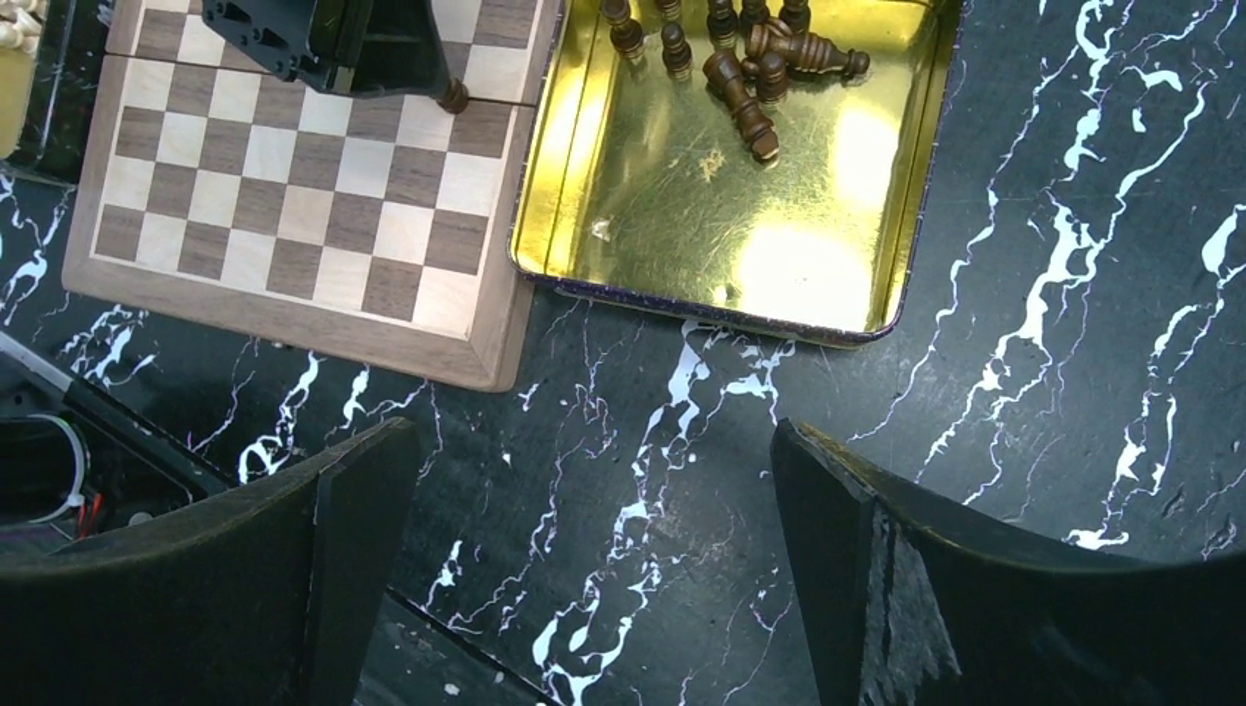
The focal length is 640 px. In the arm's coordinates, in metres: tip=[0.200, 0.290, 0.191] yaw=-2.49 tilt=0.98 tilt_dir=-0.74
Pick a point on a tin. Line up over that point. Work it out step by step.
Tin: at (706, 236)
Where the gripper would land: (691, 424)
Offset right in the picture ≈ 0.010 m
Offset up in the picture ≈ 0.093 m
Picture right, in the arm's axes = (cos(yaw), sin(yaw)) = (cos(-2.49), sin(-2.49)) = (-0.795, -0.606)
Picture up, in the arm's axes = (-sin(yaw), cos(yaw)) = (0.606, -0.795)
Move = offset right · picture right + offset up · picture up = 0.010 · (-0.795, -0.606) + 0.093 · (0.606, -0.795) = (0.048, -0.080) m
Goal = tip + move = (0.200, 0.290) + (0.048, -0.080) = (0.248, 0.210) m
Length of the move = √(0.048² + (-0.080)²) = 0.093 m
Lined up already (within 0.02 m)? 0.093 ≥ 0.02, so no
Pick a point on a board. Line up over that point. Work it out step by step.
Board: at (279, 221)
Where the gripper would land: (691, 424)
Offset right in the picture ≈ -0.220 m
Offset up in the picture ≈ 0.110 m
Picture right, in the arm's axes = (cos(yaw), sin(yaw)) = (cos(-2.49), sin(-2.49)) = (-0.795, -0.606)
Picture up, in the arm's axes = (-sin(yaw), cos(yaw)) = (0.606, -0.795)
Move = offset right · picture right + offset up · picture up = -0.220 · (-0.795, -0.606) + 0.110 · (0.606, -0.795) = (0.242, 0.046) m
Goal = tip + move = (0.200, 0.290) + (0.242, 0.046) = (0.442, 0.336) m
Length of the move = √(0.242² + 0.046²) = 0.246 m
Lined up already (within 0.02 m)? 0.246 ≥ 0.02, so no
